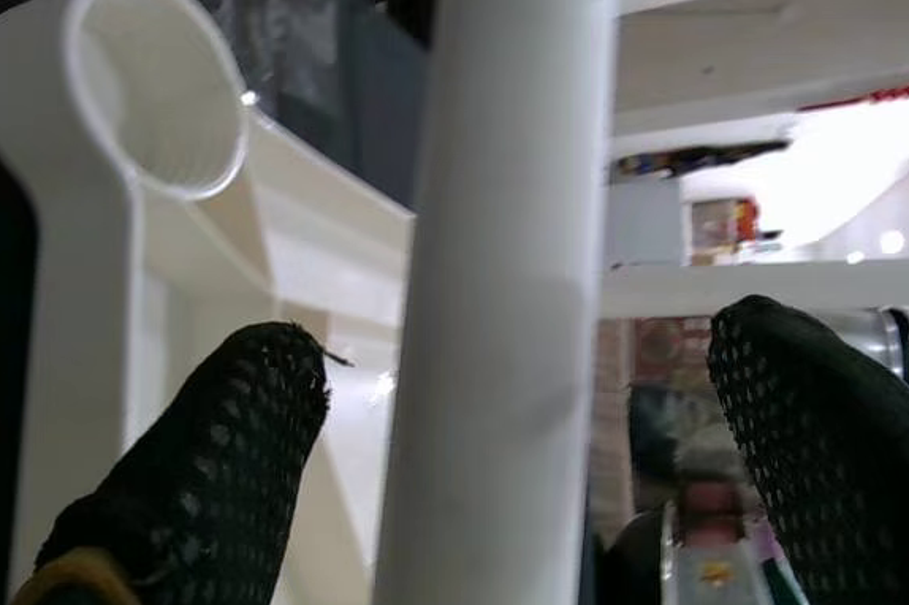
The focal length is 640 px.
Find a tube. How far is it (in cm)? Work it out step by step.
Pixel: (504, 334)
Edge pixels: (405, 309), (596, 325)
Apparent span = √((596 − 405)² + (325 − 309)²) = 192 px
Actual span ≈ 2.6 cm
Distance = focal length × actual span ÷ apparent span = 640 × 2.6 ÷ 192 = 8.7 cm
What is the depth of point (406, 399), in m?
0.085
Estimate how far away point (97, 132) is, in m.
0.148
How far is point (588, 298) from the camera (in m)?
0.084
